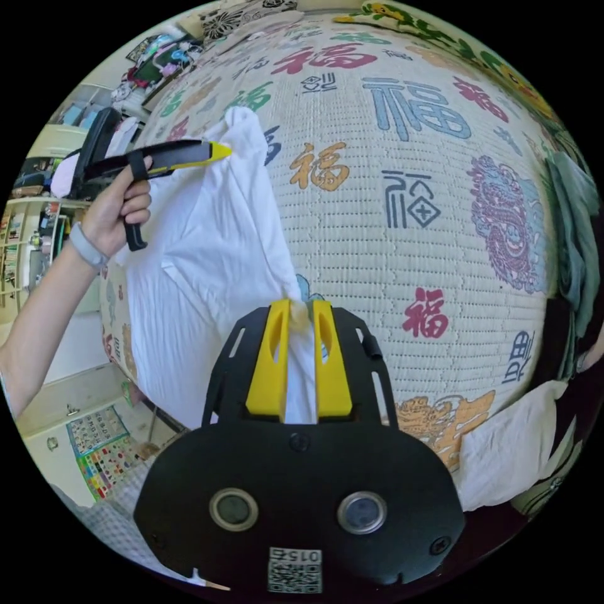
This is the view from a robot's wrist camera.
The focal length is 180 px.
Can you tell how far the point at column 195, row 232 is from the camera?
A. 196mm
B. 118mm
A

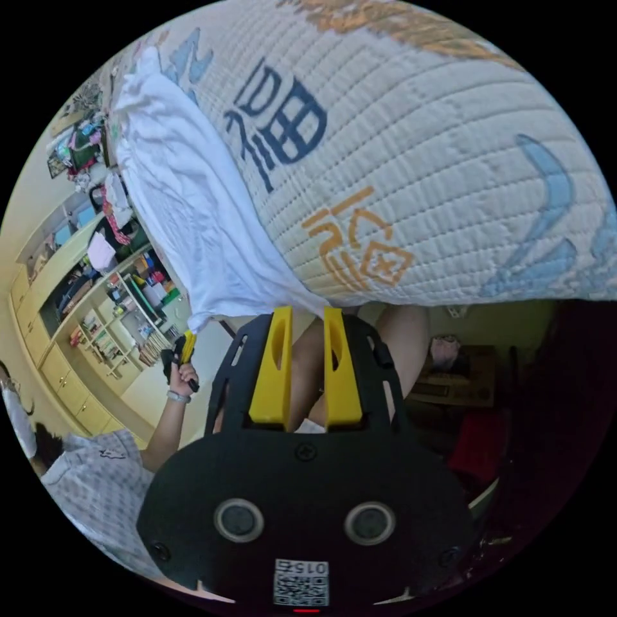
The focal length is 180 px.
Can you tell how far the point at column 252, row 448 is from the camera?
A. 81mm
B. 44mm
B

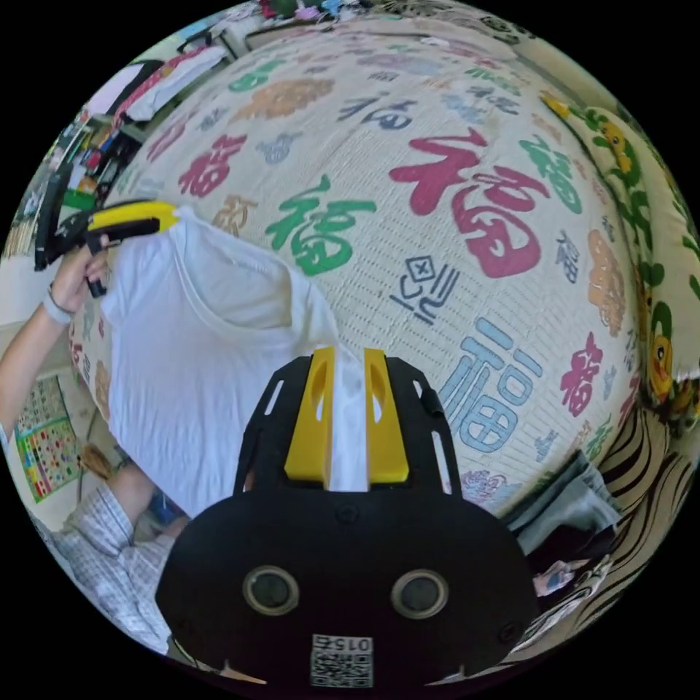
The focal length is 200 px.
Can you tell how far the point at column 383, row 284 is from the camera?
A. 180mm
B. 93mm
A

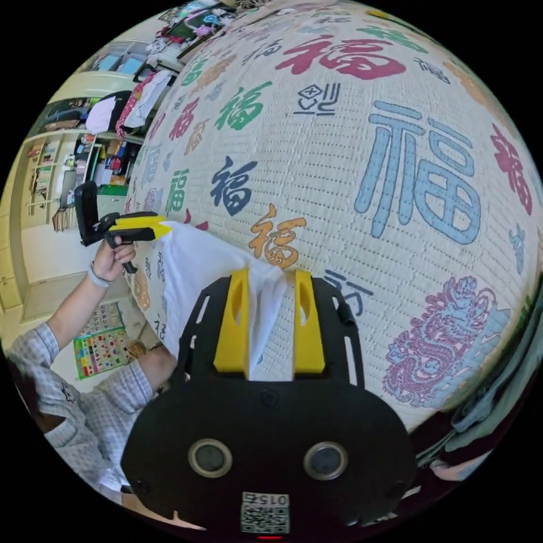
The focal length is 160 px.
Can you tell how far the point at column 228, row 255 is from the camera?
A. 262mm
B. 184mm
B

